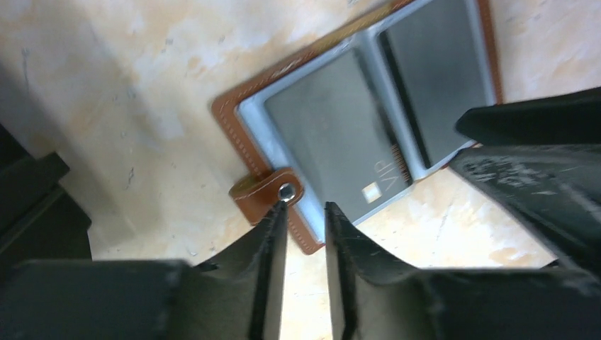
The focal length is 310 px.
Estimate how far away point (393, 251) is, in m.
0.213
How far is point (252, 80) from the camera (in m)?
0.148
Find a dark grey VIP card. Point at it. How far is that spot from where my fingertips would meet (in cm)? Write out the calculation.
Where the fingertips would meet: pixel (305, 209), depth ≈ 14.9 cm
Dark grey VIP card: pixel (326, 115), depth ≈ 16.2 cm
Ahead = object depth - fingertip depth = 16.2 - 14.9 = 1.3 cm
Right of the fingertips ≈ 1.1 cm
Down from the fingertips ≈ -4.8 cm
Distance = √(ahead² + right² + down²) = √(1.3² + 1.1² + (-4.8)²) = 5.1 cm
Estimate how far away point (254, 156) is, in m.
0.157
